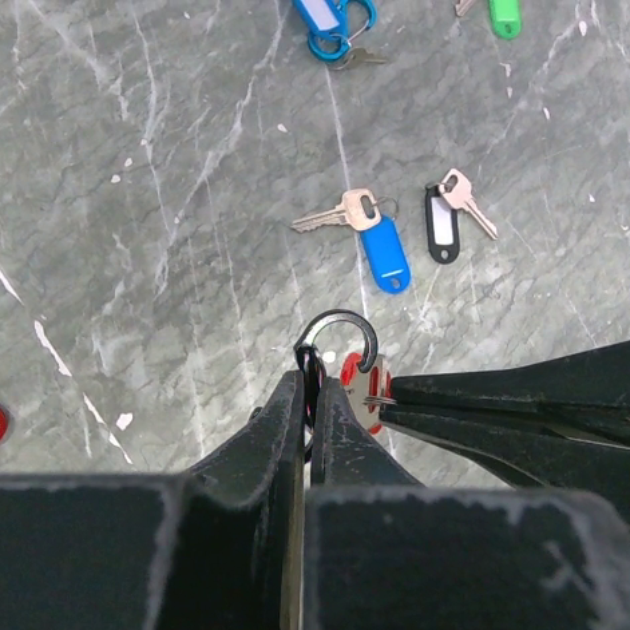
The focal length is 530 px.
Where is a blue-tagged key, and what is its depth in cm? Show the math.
Pixel: (385, 254)
Endpoints: (375, 225), (398, 292)
Apparent size = √((398 - 375)² + (292 - 225)²) = 71 px
True size ≈ 4.1 cm
Depth = focal length · true size / apparent size = 530 · 4.1 / 71 = 30.6 cm
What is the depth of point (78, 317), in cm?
25.5
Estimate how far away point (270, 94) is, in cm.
29.1
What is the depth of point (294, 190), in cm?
29.4
